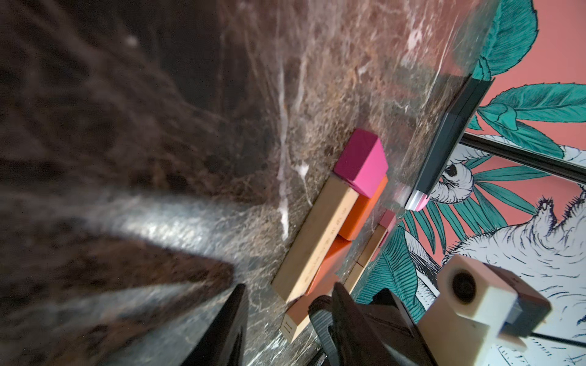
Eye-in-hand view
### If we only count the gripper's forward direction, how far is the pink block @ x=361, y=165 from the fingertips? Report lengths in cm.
Estimated 4.4cm.

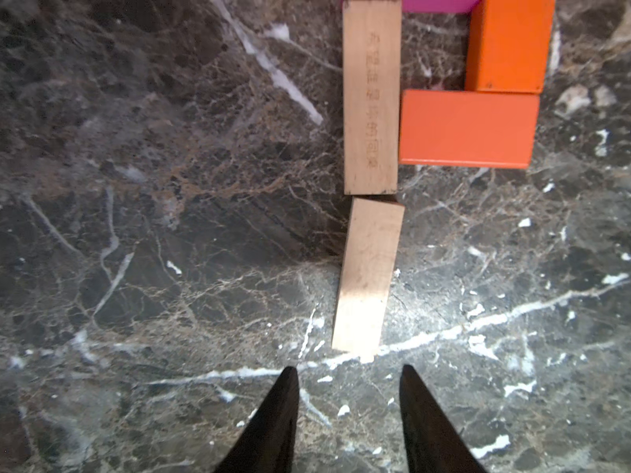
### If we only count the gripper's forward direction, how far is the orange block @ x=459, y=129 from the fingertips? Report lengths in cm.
Estimated 6.3cm.

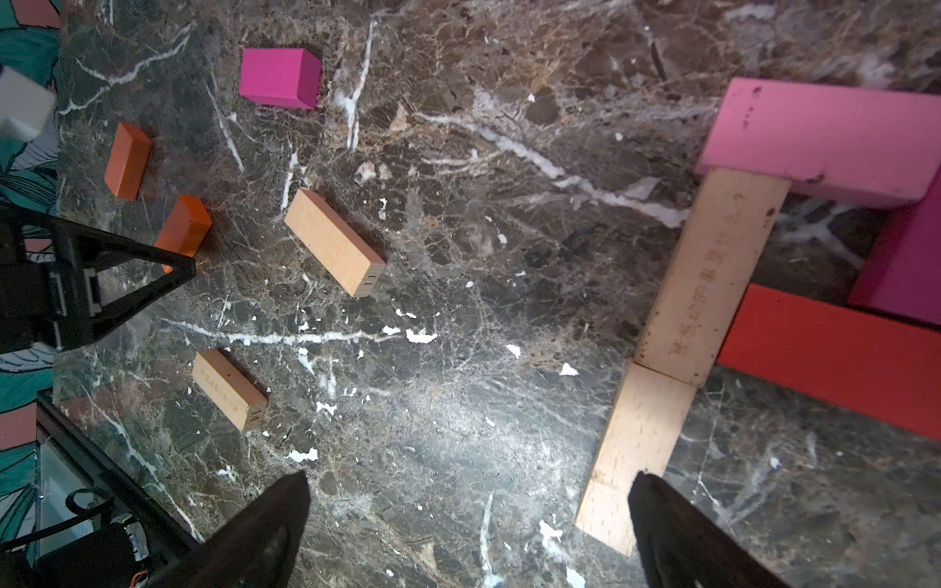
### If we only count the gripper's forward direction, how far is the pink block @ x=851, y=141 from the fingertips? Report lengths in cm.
Estimated 5.5cm.

